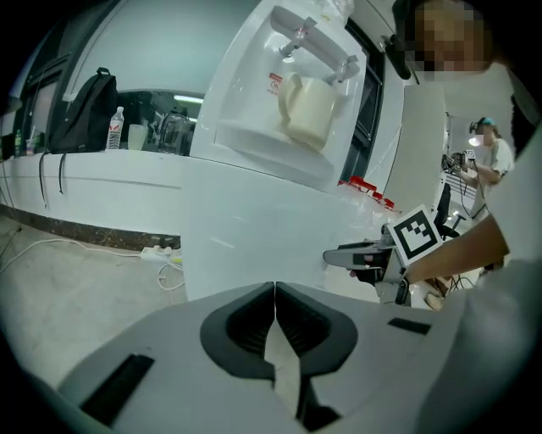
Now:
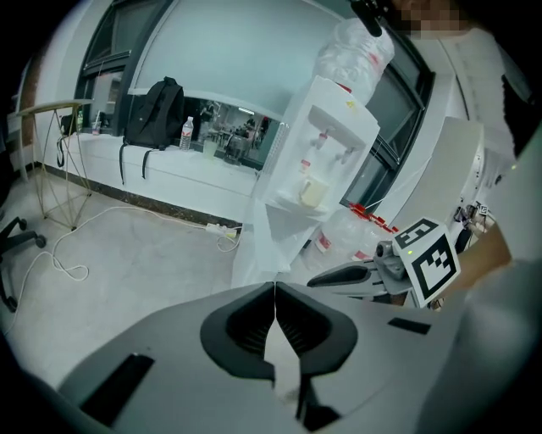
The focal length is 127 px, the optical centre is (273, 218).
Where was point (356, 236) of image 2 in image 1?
[365, 218]
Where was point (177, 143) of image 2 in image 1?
[107, 146]
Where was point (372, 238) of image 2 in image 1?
[377, 218]
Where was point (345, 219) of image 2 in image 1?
[344, 198]
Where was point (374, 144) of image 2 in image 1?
hidden
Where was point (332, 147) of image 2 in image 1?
[313, 64]
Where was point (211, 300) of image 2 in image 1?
on the gripper
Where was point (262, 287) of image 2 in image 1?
on the gripper
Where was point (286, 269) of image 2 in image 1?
hidden
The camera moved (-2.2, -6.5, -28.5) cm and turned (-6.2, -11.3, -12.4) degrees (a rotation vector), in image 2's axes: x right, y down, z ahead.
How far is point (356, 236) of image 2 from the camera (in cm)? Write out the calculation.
Same point in image 1: (365, 218)
Lens distortion: too large to triangulate
Estimated depth ~ 66.2 cm
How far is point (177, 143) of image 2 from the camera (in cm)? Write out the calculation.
Same point in image 1: (107, 146)
Lens distortion: too large to triangulate
Estimated depth ~ 70.8 cm
